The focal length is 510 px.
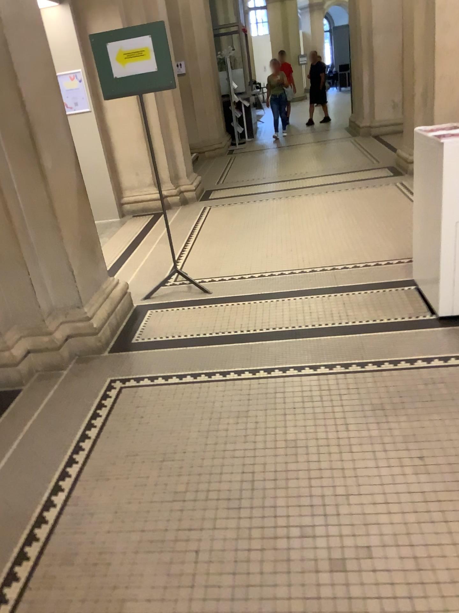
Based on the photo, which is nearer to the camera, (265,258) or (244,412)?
(244,412)

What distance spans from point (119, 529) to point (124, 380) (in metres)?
1.05

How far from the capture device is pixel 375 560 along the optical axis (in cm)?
157

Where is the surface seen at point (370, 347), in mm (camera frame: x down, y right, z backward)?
(249, 748, -2670)

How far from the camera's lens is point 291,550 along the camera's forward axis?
5.42 feet

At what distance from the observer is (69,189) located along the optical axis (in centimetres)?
297

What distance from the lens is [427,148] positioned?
9.28 feet

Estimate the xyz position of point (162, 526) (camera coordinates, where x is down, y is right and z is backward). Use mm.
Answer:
(815, -237, -1825)

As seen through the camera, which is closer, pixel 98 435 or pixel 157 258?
pixel 98 435

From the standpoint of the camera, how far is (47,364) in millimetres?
2947

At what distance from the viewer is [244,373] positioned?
8.86 ft

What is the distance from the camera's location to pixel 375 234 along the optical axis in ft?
14.1

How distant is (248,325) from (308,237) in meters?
1.64

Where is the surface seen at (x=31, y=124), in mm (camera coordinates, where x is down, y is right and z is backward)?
(-961, -1084, -2785)

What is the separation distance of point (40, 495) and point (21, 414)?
692 millimetres

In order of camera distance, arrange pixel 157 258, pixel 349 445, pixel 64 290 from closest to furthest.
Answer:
pixel 349 445 → pixel 64 290 → pixel 157 258

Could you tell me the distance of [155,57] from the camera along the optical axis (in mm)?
3301

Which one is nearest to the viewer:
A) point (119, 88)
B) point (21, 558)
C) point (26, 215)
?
point (21, 558)

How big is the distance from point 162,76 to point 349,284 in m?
1.87

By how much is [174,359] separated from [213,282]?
1108 mm

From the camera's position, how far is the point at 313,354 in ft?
8.90

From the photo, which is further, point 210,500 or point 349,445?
point 349,445

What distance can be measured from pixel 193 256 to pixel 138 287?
2.22ft
